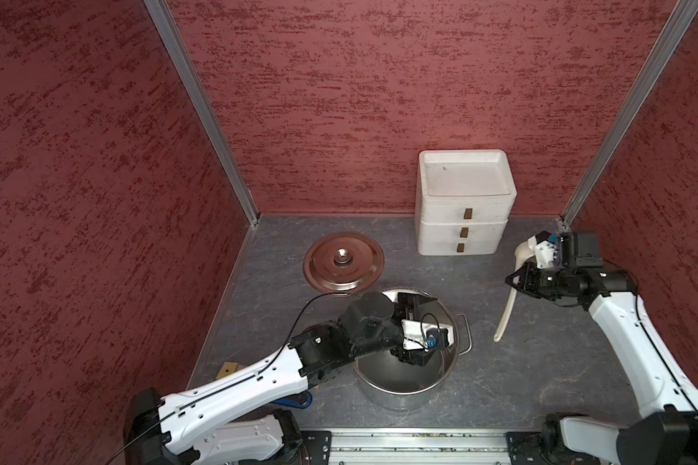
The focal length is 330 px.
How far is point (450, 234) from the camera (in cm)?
103.6
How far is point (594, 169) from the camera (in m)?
1.078
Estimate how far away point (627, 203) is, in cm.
95.7
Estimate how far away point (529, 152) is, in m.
1.058
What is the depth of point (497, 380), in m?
0.861
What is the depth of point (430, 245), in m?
1.090
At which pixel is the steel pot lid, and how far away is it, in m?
(339, 264), 1.080 m
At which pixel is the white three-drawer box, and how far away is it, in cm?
(464, 199), 93.3 cm
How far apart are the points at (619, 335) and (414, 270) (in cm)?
65.1
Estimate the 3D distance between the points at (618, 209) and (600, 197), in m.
0.105
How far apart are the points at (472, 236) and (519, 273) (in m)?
0.296
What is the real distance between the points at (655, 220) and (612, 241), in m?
0.176
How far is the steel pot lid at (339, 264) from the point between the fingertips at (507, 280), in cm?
53.6
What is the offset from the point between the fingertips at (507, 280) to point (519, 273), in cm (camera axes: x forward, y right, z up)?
-4.3, 1.5, 2.1
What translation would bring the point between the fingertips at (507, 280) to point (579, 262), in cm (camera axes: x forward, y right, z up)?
-19.7, 6.7, 5.3
